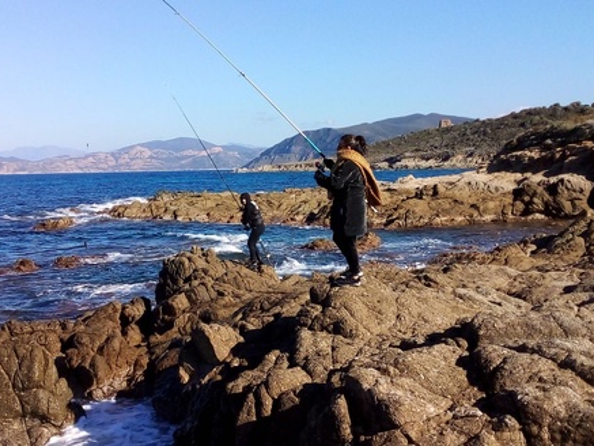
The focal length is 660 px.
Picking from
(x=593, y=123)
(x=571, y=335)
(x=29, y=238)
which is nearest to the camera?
(x=571, y=335)

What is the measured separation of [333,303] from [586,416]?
3334 millimetres

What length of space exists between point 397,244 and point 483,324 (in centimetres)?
2258

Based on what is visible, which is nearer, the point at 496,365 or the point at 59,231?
the point at 496,365

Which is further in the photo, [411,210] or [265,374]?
[411,210]

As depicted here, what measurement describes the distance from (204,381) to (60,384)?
2983 mm

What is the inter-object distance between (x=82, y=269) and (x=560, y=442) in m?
22.3

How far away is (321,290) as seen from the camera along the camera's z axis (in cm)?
817

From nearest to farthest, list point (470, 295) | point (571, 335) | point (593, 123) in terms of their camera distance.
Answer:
point (571, 335) → point (470, 295) → point (593, 123)

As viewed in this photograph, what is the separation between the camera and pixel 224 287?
13473mm

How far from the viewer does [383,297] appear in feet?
25.6

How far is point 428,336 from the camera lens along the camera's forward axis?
6757 millimetres

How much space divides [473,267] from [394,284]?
2.86m

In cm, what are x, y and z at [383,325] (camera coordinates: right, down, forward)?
(98, 115, 738)

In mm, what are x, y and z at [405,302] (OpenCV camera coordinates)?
(1300, 951, 7854)

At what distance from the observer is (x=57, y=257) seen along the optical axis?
88.8 ft

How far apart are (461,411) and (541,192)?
113 feet

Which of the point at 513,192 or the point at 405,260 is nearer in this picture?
the point at 405,260

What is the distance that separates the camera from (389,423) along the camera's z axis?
487 centimetres

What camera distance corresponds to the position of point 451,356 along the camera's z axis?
5.76 meters

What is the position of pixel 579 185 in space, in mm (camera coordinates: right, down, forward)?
(15474, -2044, 36088)

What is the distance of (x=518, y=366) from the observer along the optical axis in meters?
5.28

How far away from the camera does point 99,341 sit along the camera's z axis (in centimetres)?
1169
